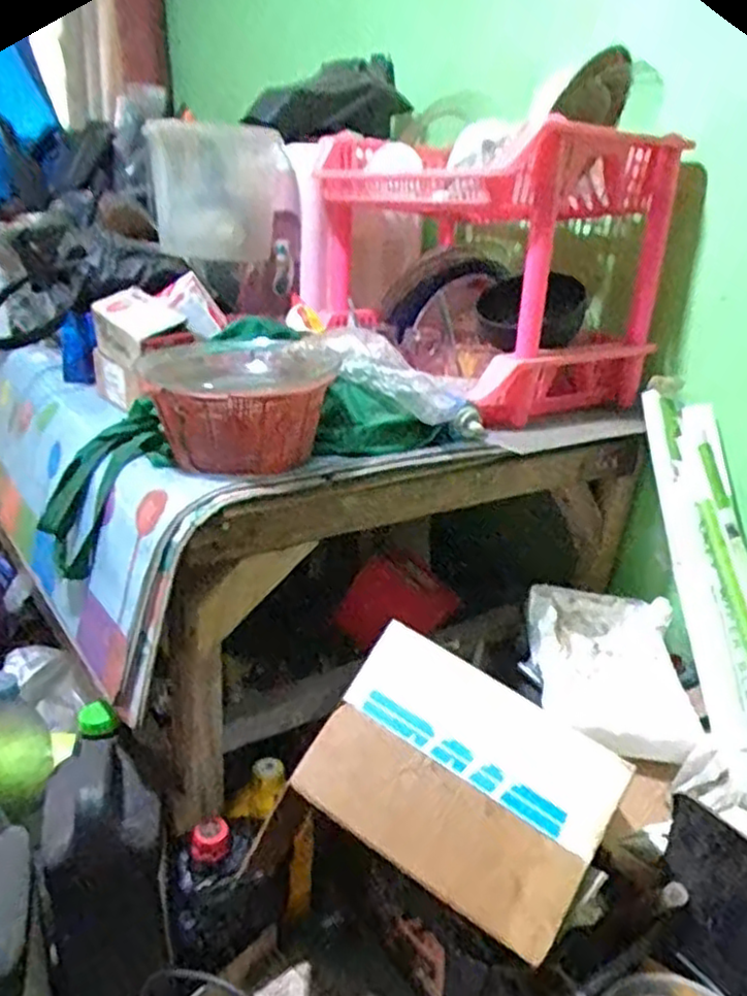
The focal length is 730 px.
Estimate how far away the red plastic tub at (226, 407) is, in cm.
78.5
